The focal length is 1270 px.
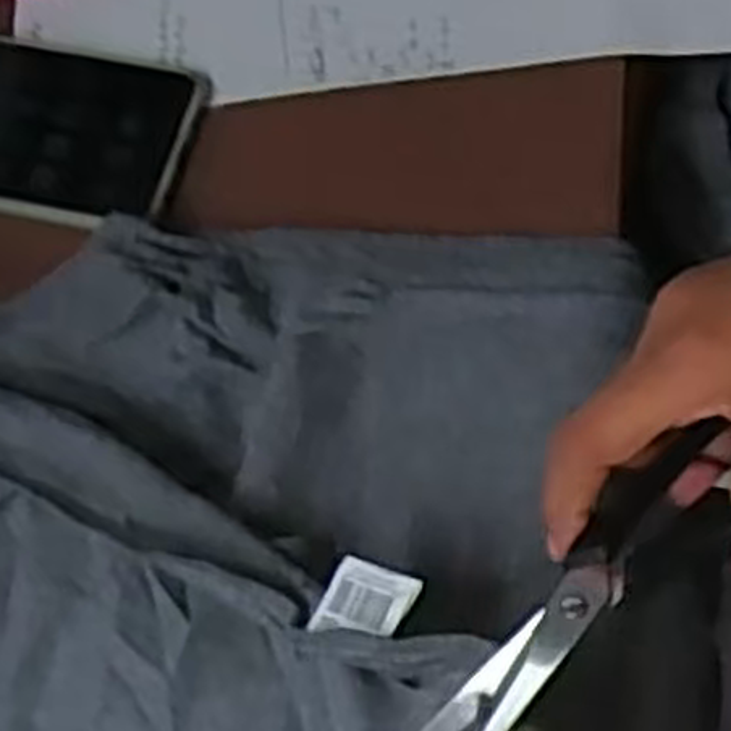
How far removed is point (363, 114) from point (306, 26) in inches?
2.10

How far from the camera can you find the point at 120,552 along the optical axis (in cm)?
42.7

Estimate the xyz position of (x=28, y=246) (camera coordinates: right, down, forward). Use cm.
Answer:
(-13.8, -4.9, 54.7)

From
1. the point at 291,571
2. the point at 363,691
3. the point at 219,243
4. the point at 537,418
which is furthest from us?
the point at 219,243

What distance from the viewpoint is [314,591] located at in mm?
414

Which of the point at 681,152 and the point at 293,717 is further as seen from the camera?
the point at 681,152

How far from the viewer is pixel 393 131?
0.528 metres

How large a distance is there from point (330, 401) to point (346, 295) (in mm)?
42

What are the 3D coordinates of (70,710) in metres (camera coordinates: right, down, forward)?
(-0.094, 0.111, 0.419)

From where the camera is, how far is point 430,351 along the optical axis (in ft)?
1.562

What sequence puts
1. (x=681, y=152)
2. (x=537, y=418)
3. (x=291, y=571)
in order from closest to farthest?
(x=291, y=571)
(x=537, y=418)
(x=681, y=152)

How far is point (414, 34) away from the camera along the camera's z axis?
548mm

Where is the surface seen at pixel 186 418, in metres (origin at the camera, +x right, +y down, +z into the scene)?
(-0.066, 0.020, 0.485)

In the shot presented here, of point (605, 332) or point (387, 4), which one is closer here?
point (605, 332)

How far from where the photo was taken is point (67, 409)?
0.461 meters

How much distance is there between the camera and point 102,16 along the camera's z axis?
58.8cm

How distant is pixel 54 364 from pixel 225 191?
0.324 feet

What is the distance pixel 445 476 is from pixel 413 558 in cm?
3.3

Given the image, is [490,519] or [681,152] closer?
[490,519]

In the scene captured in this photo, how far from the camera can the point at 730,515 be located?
13.95 inches

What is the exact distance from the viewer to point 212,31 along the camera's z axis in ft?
1.869

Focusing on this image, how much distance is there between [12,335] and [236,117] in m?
0.134

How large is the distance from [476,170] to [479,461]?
4.94 inches
